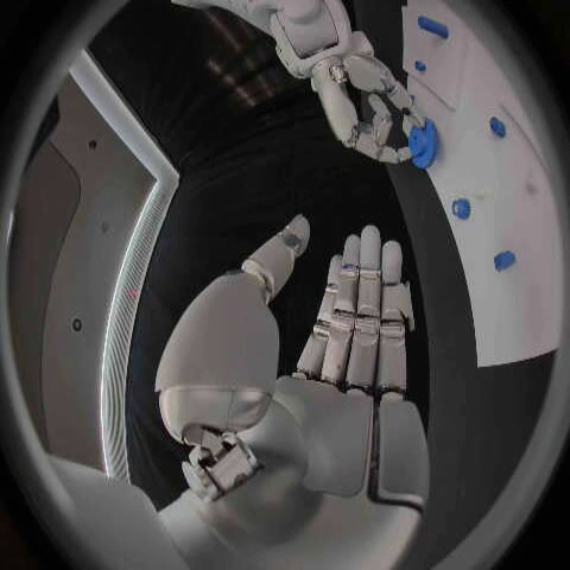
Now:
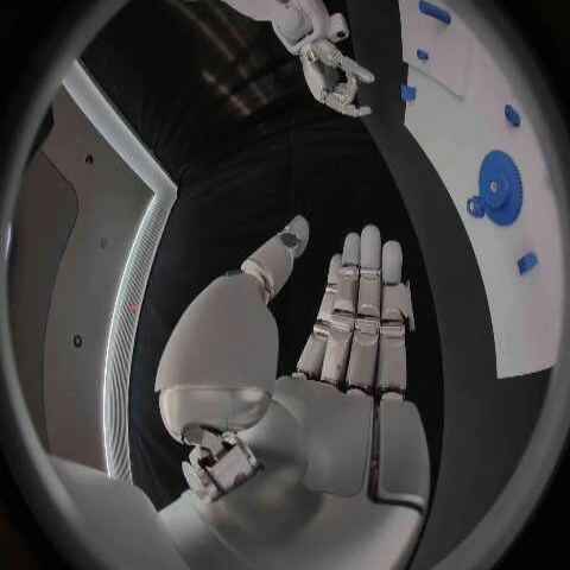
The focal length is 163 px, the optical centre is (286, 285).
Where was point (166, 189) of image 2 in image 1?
[169, 176]
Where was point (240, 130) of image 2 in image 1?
[244, 121]
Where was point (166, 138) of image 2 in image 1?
[170, 126]
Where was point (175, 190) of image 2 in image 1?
[177, 178]
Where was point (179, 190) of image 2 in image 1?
[181, 178]
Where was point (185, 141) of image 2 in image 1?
[189, 130]
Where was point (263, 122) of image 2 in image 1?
[266, 115]
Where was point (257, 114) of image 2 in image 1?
[261, 106]
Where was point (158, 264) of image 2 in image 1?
[158, 251]
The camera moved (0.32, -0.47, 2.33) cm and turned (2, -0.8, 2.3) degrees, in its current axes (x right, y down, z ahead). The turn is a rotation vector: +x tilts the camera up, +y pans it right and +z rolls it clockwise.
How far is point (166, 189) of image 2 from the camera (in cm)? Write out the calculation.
Match in image 1: (169, 176)
Lens distortion: too large to triangulate
Depth ~ 120.9 cm
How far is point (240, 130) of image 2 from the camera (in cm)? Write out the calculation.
Match in image 1: (244, 121)
Lens distortion: too large to triangulate
Depth ~ 100.1 cm
